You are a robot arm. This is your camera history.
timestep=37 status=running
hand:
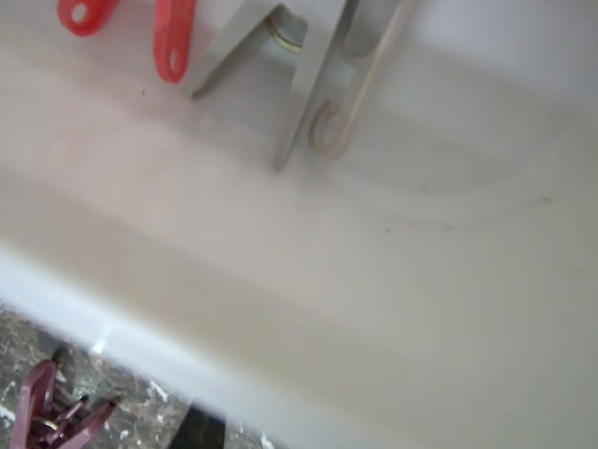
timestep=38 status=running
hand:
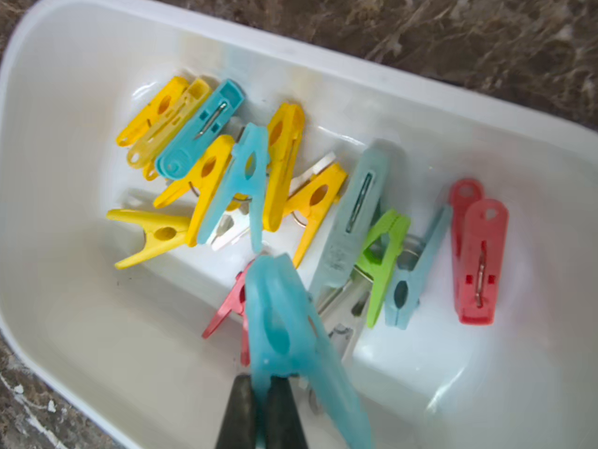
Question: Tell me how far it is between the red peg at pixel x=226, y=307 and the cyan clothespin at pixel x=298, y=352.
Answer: 4 inches

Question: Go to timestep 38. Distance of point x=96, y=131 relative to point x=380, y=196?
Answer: 6 inches

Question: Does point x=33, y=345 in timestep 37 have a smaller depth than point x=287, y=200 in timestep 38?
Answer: Yes

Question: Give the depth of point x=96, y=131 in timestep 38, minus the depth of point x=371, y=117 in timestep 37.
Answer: 3 inches

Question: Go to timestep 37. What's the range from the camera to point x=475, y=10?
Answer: 3 inches

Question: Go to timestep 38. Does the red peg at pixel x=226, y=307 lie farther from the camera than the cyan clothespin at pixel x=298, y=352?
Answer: Yes

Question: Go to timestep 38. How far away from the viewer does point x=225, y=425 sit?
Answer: 3 inches

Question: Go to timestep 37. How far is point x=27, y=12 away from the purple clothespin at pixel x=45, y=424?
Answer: 5 inches

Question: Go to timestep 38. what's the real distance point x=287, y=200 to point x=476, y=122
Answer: 3 inches

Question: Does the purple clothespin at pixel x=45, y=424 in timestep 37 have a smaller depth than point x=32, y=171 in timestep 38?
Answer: Yes

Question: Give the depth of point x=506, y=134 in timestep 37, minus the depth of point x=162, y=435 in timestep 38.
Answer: -2 inches

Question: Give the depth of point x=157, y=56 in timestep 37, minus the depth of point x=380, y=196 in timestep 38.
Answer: -3 inches

